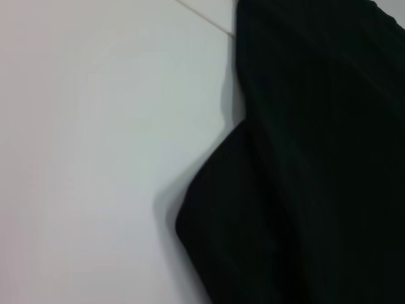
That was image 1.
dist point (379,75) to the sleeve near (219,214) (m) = 0.336
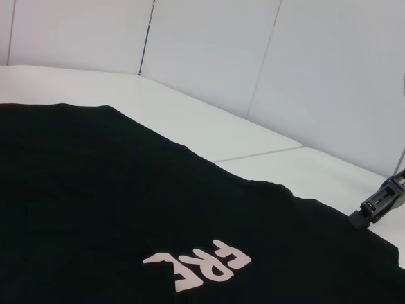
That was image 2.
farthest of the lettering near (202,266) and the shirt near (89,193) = shirt
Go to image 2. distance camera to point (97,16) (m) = 1.035
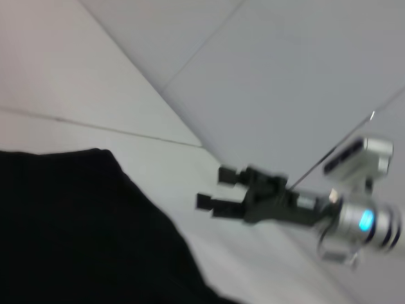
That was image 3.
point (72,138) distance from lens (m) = 0.498
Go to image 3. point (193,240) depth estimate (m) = 0.534
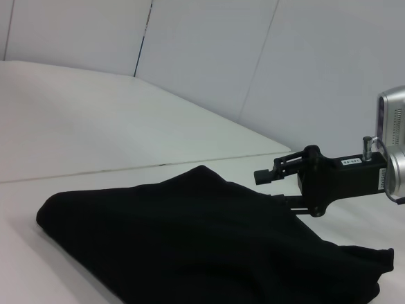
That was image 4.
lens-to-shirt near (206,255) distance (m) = 0.366
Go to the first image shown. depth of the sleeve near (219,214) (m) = 0.225
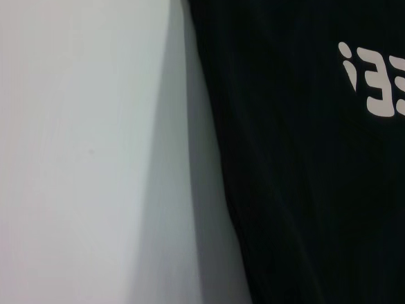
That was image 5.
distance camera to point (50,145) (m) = 0.175
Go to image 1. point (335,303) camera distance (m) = 0.243
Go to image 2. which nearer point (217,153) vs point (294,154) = point (217,153)
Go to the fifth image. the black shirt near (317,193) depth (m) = 0.249
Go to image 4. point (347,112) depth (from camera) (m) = 0.914
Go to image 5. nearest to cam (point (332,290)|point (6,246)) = point (6,246)
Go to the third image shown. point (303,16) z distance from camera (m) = 0.852
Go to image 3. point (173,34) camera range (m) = 0.949
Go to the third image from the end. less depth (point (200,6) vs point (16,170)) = point (16,170)
